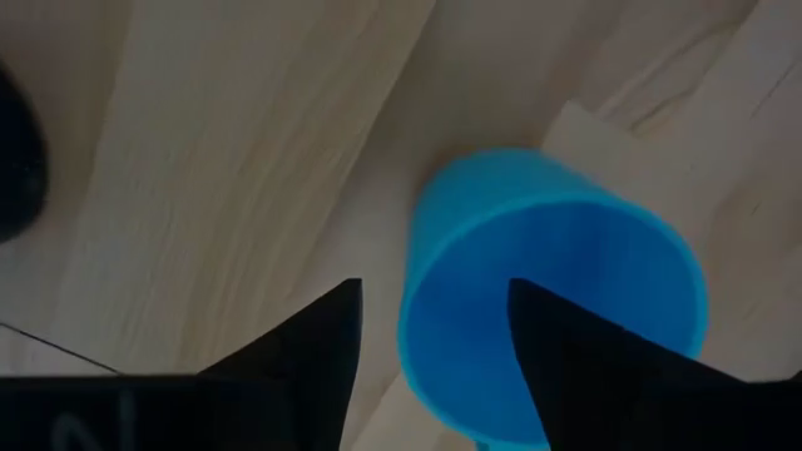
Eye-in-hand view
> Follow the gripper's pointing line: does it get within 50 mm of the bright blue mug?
yes
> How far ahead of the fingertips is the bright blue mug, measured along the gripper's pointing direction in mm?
approximately 13 mm
